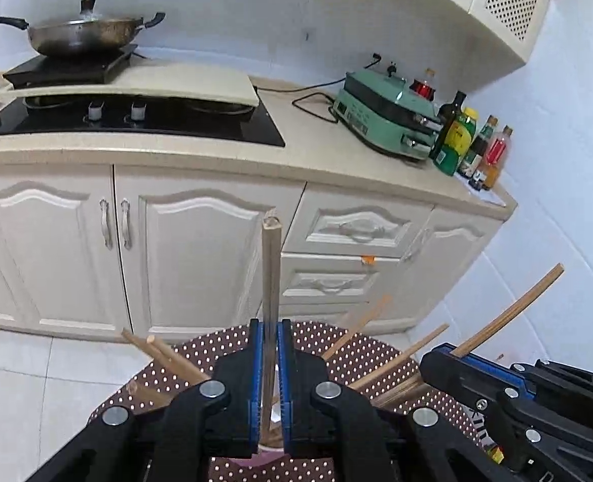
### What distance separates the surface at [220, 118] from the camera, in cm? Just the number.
67.2

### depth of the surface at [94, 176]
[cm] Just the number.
50.3

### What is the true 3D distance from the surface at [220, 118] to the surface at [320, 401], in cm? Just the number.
70.5

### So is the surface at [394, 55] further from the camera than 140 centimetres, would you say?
No.

